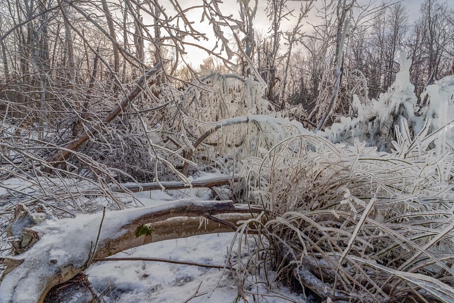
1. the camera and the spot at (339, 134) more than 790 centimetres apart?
No.
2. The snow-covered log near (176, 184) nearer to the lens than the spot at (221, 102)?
Yes.
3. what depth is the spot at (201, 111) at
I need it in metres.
5.26 metres.
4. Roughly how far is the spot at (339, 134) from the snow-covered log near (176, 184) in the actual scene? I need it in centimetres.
292 centimetres.
